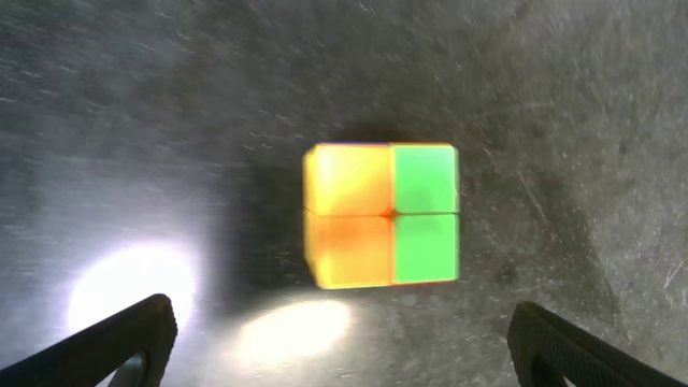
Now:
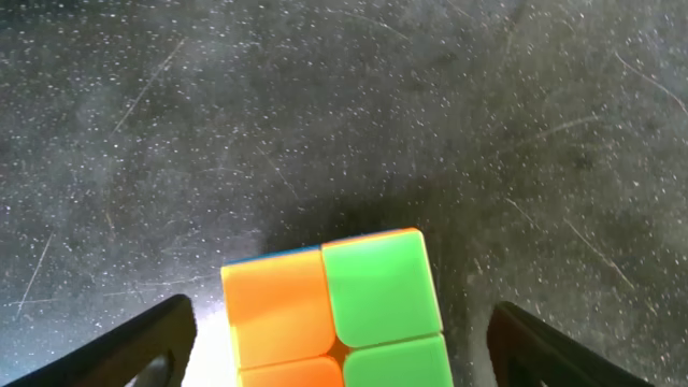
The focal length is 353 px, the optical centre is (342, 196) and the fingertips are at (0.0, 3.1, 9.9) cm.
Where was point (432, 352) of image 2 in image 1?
[450, 223]
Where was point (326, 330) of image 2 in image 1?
[385, 199]
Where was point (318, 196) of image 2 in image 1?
[354, 118]
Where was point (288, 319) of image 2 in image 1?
[362, 188]
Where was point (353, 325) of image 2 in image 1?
[405, 199]
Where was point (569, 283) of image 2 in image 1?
[509, 213]
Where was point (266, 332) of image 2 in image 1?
[346, 194]
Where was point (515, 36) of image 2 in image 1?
[515, 29]
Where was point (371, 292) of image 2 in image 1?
[419, 180]
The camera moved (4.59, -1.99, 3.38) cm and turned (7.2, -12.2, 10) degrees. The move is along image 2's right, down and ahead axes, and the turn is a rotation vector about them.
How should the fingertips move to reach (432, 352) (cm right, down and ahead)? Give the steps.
Match in image 1: (450, 223)
Lens distortion: small
Corrected for the turn = (450, 223) rotated by (-7.2, 12.2, -10) degrees = (549, 245)
Parallax in x = 549 - 432 = 117 px
Pixels from centre = 549 - 342 = 207 px
Depth = (focal length · move right - pixels from centre · move ahead) / parallax = (353 · 4.59 - 207 · 3.38) / 117 = (1620.27 - 699.66) / 117 = 920.61 / 117 = 7.9 cm
Right of the camera = (x - centre x) · depth / focal length = (432 - 342) · 7.9 / 353 = 2.0 cm
Down from the camera = (y - centre y) · depth / focal length = (352 - 196) · 7.9 / 353 = 3.5 cm
Offset = (right, down, depth) - fingertips = (2.0, 3.5, 7.9) - (0.0, 3.1, 9.9) = (2.0, 0.4, -2.0) cm
Between the fingers? maybe
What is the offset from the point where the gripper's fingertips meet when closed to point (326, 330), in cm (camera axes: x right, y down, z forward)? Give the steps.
Match in image 1: (385, 199)
Lens distortion: small
Corrected for the turn = (385, 199) rotated by (-7.2, 12.2, -10) degrees = (469, 230)
Parallax in x = 469 - 326 = 143 px
Pixels from centre = 469 - 342 = 127 px
Depth = (focal length · move right - pixels from centre · move ahead) / parallax = (353 · 4.59 - 127 · 3.38) / 143 = (1620.27 - 429.26) / 143 = 1191.01 / 143 = 8.3 cm
Right of the camera = (x - centre x) · depth / focal length = (326 - 342) · 8.3 / 353 = -0.4 cm
Down from the camera = (y - centre y) · depth / focal length = (330 - 196) · 8.3 / 353 = 3.2 cm
Offset = (right, down, depth) - fingertips = (-0.4, 3.2, 8.3) - (0.0, 3.1, 9.9) = (-0.4, 0.1, -1.6) cm
Between the fingers? yes
